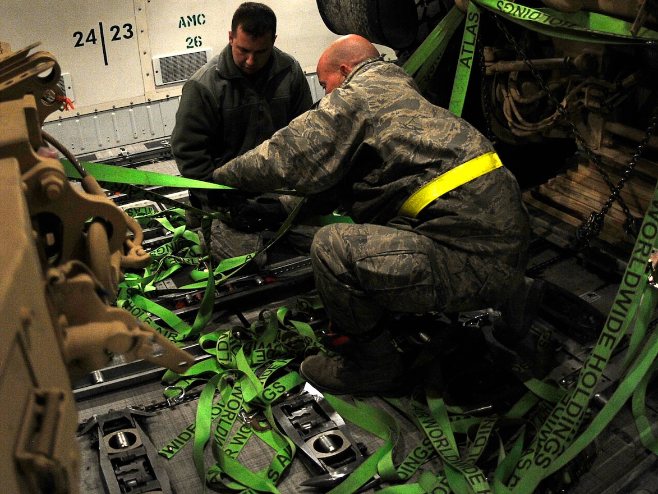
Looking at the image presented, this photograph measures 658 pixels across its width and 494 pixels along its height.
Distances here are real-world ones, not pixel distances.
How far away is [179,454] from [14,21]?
3888mm

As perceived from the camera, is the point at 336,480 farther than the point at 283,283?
No

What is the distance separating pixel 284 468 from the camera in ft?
10.6

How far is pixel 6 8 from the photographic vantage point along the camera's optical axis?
5.77 meters

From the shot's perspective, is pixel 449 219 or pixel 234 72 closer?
pixel 449 219

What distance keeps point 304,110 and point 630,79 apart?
2128 mm

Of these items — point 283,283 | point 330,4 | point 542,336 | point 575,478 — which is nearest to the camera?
point 575,478

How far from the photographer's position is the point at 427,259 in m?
3.43

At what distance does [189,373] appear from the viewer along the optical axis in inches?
148

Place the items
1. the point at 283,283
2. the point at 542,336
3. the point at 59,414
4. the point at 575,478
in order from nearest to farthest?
the point at 59,414, the point at 575,478, the point at 542,336, the point at 283,283

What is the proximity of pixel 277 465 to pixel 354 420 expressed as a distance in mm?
408

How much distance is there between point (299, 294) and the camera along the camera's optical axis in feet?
14.5

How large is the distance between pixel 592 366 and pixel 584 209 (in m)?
1.90

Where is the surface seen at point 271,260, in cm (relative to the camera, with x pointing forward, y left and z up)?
(475, 33, -8)

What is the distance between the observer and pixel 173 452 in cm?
333

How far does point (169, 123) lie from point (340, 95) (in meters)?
3.60

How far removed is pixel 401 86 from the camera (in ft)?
12.1

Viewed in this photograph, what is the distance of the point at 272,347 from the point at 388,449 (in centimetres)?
86

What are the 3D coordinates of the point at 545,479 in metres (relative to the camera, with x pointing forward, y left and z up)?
(3.14, -0.82, -0.88)

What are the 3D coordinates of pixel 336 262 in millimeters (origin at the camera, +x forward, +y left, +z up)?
(3508, -31, -68)

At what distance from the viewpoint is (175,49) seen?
263 inches

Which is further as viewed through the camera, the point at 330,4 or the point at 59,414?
the point at 330,4

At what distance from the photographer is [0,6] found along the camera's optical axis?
5.73 meters
